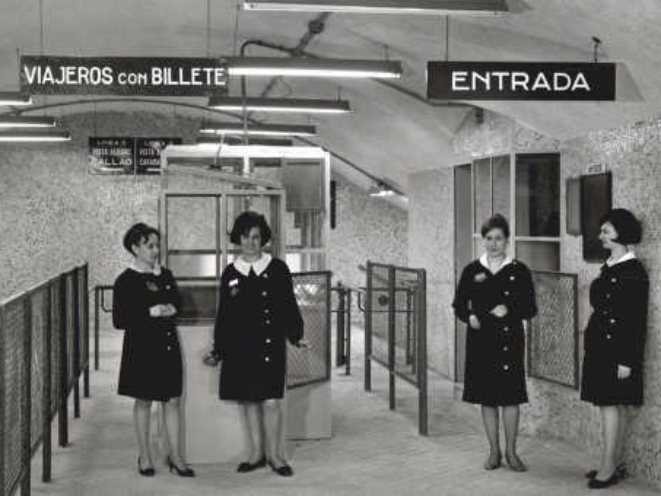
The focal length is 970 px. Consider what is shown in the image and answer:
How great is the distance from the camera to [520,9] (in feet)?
20.3

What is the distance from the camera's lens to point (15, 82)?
12.2m

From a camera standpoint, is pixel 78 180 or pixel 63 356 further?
pixel 78 180

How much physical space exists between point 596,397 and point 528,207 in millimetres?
2297

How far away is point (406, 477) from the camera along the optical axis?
6293mm

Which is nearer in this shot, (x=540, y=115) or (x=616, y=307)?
(x=616, y=307)

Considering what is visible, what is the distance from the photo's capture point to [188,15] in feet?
29.2

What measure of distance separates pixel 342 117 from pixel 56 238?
5885mm

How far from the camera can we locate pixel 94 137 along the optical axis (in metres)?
16.2

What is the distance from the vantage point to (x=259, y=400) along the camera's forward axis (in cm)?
622

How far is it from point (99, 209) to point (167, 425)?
420 inches

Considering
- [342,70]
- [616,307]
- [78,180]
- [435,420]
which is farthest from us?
[78,180]

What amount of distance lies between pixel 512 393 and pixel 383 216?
10766mm

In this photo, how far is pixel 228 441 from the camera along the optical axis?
6.51 meters

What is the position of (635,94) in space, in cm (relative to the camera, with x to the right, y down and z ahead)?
(191, -96, 611)

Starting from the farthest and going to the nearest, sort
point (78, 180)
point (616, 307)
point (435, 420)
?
point (78, 180) → point (435, 420) → point (616, 307)

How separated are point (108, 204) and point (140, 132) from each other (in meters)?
1.35

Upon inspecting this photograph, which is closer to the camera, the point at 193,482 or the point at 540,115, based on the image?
the point at 193,482

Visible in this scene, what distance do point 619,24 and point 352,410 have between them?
14.2 feet

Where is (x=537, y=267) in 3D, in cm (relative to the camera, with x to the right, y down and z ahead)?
(169, 16, 796)

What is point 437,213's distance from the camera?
11246 millimetres

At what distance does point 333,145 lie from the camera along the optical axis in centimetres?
1537

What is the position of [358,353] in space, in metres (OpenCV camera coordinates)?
(0.37, 1.40, 12.86)
